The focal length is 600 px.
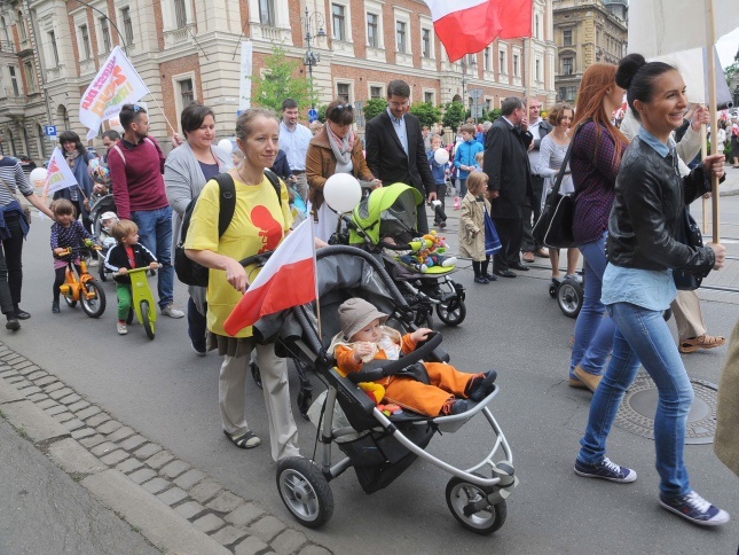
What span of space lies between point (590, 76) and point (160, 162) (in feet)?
16.2

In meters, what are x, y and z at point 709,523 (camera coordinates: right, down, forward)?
(1.58, 1.14, 2.75)

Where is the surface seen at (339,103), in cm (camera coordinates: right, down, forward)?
(-31, -181, 622)

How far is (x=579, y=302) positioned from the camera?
5.88 m

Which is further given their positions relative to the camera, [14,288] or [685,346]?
[14,288]

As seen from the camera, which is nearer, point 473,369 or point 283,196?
point 283,196

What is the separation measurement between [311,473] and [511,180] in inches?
216

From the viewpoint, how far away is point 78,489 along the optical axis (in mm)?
3415

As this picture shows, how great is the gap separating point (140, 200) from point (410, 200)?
314 centimetres

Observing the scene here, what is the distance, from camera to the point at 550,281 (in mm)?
7410

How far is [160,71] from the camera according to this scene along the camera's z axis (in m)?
35.6

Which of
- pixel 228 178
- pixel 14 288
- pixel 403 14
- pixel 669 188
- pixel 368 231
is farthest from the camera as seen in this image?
pixel 403 14

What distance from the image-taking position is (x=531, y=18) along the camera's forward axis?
641cm

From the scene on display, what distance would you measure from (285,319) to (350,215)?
2767 mm

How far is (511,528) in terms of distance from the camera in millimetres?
2891

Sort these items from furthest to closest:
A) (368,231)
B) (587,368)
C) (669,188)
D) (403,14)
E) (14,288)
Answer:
(403,14)
(14,288)
(368,231)
(587,368)
(669,188)

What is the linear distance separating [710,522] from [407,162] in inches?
193

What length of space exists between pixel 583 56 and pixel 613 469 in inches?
3336

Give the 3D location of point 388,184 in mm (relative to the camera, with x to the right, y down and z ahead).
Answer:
(230, -1101, 7019)

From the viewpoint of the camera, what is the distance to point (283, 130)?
885 centimetres

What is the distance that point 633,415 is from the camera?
154 inches

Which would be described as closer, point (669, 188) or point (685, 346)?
point (669, 188)

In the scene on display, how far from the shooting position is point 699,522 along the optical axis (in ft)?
9.08
